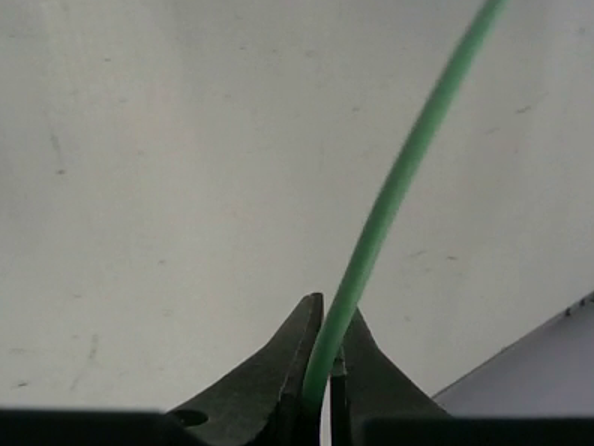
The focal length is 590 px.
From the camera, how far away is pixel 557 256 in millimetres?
558

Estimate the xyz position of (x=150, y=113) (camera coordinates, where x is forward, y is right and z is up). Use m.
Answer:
(0.272, -0.065, 0.049)

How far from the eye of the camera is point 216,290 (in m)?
0.344

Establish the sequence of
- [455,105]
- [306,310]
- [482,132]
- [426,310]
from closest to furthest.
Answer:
1. [306,310]
2. [455,105]
3. [482,132]
4. [426,310]

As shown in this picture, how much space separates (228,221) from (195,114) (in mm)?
65

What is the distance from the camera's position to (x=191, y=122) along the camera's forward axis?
0.285 metres

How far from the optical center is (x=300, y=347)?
0.330 feet

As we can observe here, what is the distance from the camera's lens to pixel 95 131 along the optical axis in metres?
0.263

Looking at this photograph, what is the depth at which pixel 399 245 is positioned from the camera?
41.5 cm

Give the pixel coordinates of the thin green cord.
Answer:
(389, 209)

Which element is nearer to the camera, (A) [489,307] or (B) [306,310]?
(B) [306,310]

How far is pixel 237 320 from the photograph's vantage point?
1.196 ft

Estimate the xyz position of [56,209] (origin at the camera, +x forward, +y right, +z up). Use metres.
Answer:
(0.271, -0.106, 0.006)

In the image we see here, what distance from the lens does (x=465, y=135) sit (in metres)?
0.396

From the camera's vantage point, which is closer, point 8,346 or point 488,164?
point 8,346

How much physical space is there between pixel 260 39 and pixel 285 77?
0.025m

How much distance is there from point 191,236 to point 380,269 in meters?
0.155

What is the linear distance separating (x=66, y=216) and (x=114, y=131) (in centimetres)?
4.5
